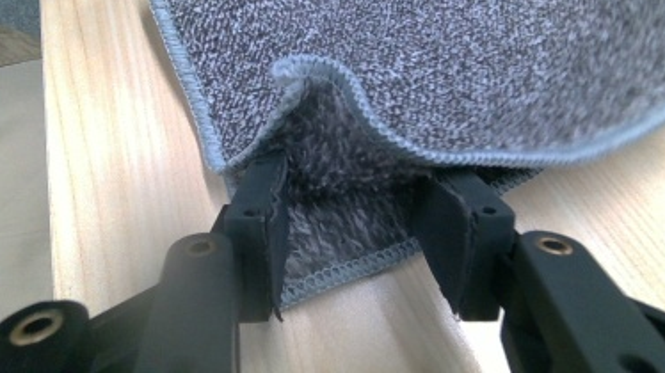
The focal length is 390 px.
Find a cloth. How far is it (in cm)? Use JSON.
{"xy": [395, 63], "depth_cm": 11.5}
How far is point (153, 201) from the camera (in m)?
0.12
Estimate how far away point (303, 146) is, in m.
0.09
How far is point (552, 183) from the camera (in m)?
0.10
